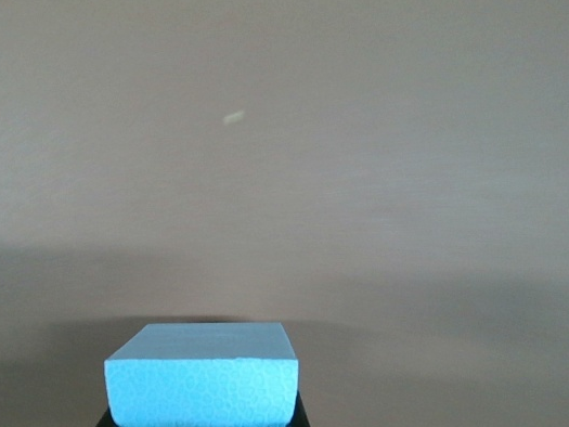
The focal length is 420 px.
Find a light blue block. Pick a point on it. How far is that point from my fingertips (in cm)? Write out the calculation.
Where the fingertips would meet: pixel (208, 410), depth ≈ 16.4 cm
Light blue block: pixel (203, 393), depth ≈ 12.9 cm
Forward = object depth − fingertip depth = 12.9 − 16.4 = -3.5 cm
Right of the fingertips ≈ 0.1 cm
Down from the fingertips ≈ -1.8 cm
Total distance = √(forward² + right² + down²) = √((-3.5)² + 0.1² + (-1.8)²) = 3.9 cm
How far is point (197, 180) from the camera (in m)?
0.212
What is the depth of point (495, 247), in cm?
21.9
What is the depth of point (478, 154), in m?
0.216
